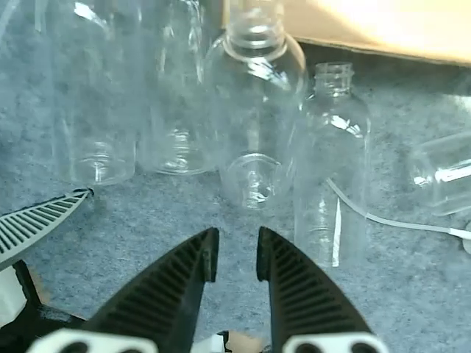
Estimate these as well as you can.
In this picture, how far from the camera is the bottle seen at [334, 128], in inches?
It's 7.8in away.
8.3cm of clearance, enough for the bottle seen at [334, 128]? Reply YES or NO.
YES
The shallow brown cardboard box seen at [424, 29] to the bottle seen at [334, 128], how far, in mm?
Looks like 66mm.
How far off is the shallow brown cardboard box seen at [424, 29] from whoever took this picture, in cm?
About 16.9cm from the camera.
